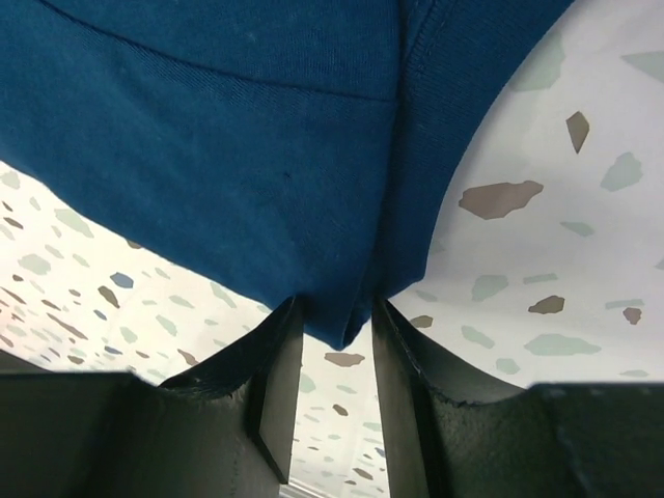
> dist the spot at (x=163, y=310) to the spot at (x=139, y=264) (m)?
0.038 m
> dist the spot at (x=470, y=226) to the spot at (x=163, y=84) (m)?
0.100 m
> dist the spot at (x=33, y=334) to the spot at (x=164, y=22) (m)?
0.313 m
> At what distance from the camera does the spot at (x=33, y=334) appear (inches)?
12.5 in
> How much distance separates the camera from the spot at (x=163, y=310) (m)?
0.227 m
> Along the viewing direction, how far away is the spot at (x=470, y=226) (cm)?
12.8 cm
